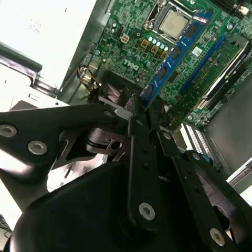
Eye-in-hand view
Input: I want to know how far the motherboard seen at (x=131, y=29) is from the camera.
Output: 12.3 inches
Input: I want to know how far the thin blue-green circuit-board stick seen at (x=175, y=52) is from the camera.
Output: 5.5 inches
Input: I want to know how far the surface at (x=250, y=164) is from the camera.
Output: 9.8 inches
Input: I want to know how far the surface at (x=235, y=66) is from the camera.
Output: 10.6 inches
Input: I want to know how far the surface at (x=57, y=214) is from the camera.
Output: 2.3 inches
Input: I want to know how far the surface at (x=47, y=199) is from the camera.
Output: 2.4 inches
